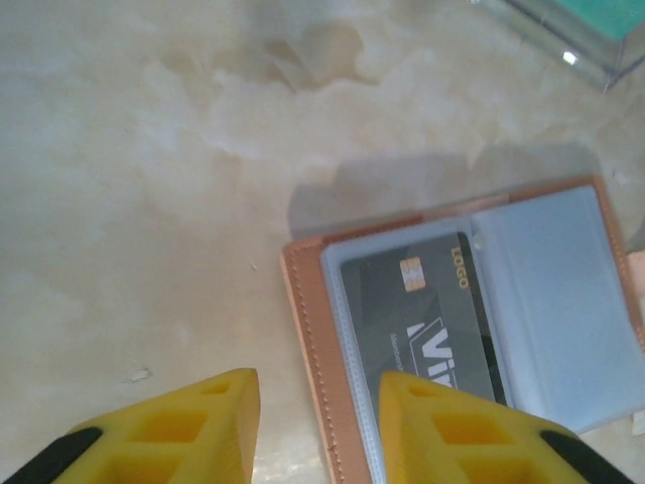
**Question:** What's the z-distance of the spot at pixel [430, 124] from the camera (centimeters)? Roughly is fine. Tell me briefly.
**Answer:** That's 16 centimetres.

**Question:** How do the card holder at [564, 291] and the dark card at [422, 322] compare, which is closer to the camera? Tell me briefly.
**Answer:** The dark card sits closer.

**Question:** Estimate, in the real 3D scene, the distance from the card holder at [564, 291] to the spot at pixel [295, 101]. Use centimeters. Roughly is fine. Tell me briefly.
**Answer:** Roughly 14 centimetres.

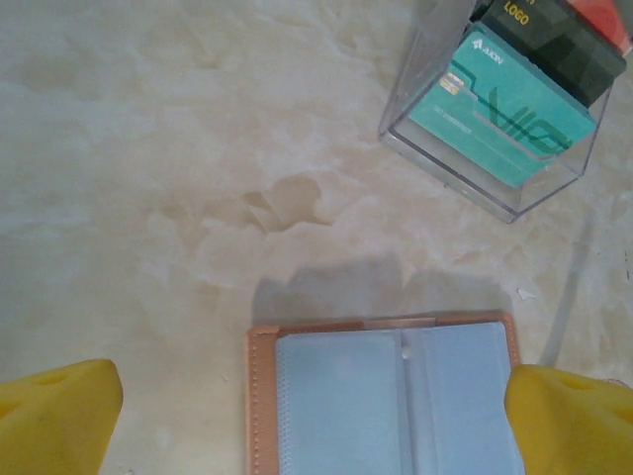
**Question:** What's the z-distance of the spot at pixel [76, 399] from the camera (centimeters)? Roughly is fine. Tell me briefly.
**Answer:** That's 8 centimetres.

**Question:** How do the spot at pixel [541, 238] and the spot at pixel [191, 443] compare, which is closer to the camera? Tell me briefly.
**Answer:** The spot at pixel [191, 443] sits closer.

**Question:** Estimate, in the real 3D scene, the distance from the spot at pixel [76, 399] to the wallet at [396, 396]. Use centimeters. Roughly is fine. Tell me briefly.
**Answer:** Roughly 14 centimetres.

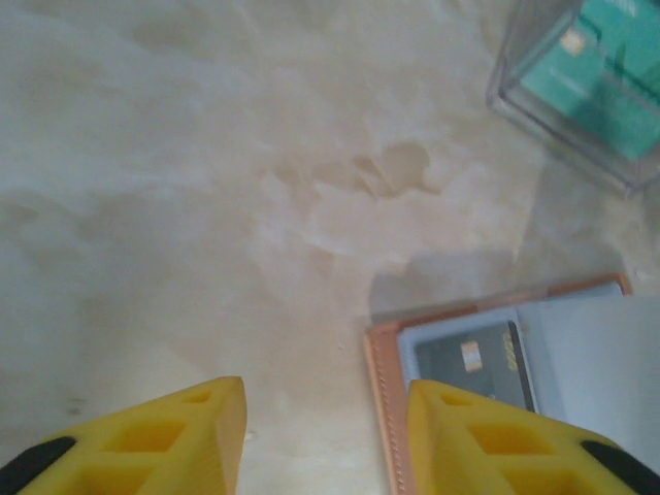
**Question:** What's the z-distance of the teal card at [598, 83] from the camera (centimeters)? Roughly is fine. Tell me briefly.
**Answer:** That's 21 centimetres.

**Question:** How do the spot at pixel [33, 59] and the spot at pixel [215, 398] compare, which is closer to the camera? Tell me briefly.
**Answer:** The spot at pixel [215, 398] sits closer.

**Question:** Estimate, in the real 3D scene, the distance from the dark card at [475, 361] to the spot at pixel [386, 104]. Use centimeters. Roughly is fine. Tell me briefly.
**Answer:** Roughly 12 centimetres.

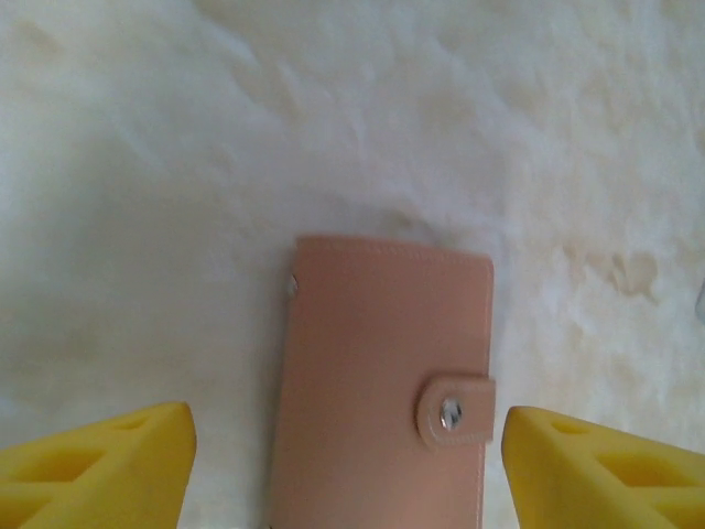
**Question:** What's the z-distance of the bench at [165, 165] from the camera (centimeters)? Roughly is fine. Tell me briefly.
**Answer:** That's 13 centimetres.

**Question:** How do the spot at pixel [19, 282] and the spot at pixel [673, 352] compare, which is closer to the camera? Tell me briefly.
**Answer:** The spot at pixel [19, 282] sits closer.

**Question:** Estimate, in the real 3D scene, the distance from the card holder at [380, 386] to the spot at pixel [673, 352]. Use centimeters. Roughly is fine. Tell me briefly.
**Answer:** Roughly 20 centimetres.

